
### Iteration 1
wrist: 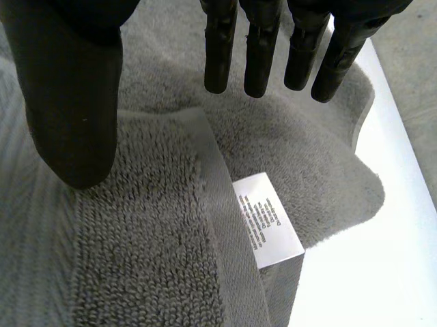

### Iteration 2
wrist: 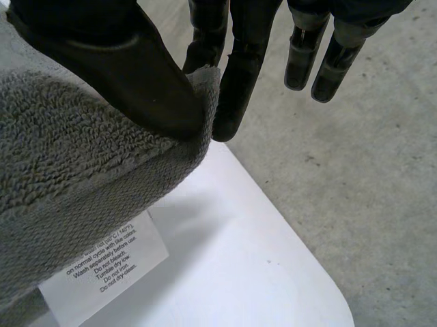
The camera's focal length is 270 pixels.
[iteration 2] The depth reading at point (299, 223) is 19.7 inches.
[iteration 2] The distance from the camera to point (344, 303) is 17.7 inches.
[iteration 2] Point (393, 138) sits 17.3 inches from the camera.
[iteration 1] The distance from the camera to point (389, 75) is 24.6 inches.
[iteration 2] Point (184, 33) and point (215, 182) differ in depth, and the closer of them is point (215, 182).
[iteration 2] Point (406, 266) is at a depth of 17.5 inches.
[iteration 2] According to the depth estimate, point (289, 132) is 19.5 inches from the camera.
